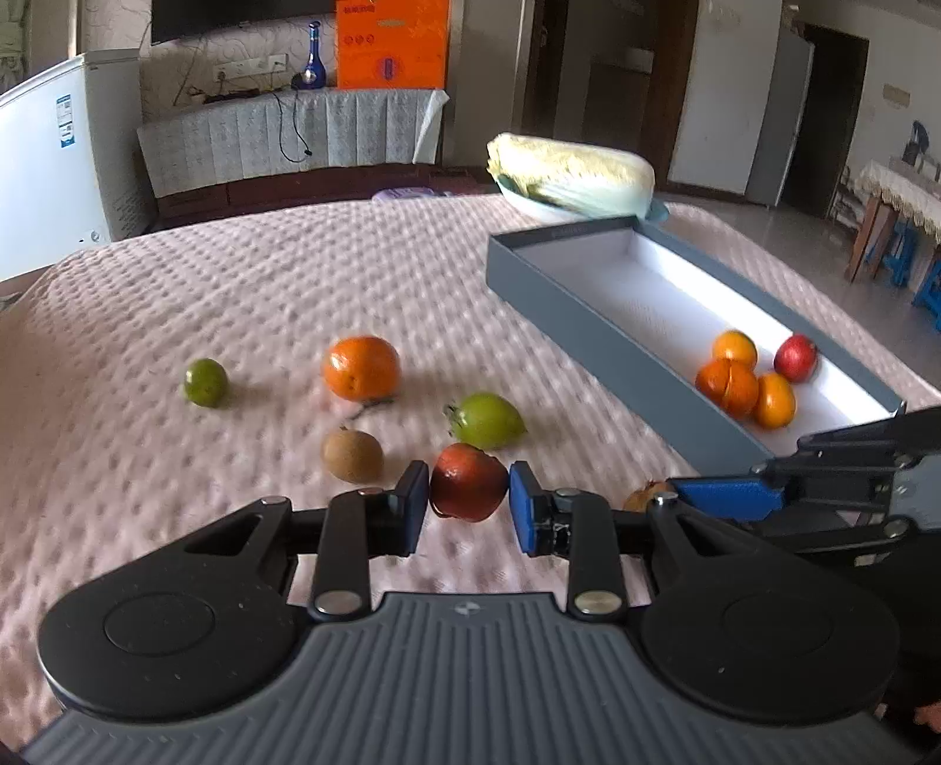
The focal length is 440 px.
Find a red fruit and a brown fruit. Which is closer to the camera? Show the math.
Red fruit: at (469, 490), depth ~ 15.3 cm
Brown fruit: at (351, 455), depth ~ 18.5 cm
Compare the depths: 15.3 < 18.5
Closer to the camera: red fruit
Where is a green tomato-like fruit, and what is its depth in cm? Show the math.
Pixel: (487, 421)
Opposite edges: (451, 433), (517, 410)
Apparent span = sqrt((517 - 451)**2 + (433 - 410)**2) = 70 px
Real span ~ 3.3 cm
Depth = focal length * real span / apparent span = 440 * 3.3 / 70 = 20.7 cm
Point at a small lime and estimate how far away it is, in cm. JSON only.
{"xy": [204, 381], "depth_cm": 20.9}
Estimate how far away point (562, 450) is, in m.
0.22
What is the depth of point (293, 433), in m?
0.21
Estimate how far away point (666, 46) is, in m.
1.94
